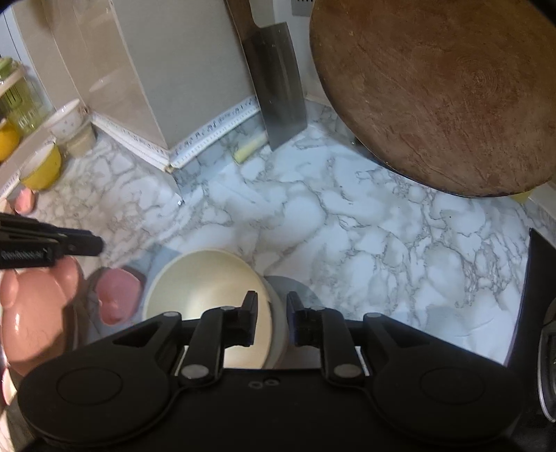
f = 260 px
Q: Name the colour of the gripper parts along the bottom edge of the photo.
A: The gripper parts along the bottom edge are black.
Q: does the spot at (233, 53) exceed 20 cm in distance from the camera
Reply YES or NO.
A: YES
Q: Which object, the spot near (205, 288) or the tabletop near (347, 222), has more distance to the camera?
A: the tabletop
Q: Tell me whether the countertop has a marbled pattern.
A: Yes, the countertop has a marbled pattern.
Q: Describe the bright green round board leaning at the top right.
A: The round board at the top right is brown, not bright green, and its surface looks worn.
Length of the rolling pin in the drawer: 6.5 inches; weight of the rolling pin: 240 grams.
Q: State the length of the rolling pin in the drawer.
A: 6.5 inches.
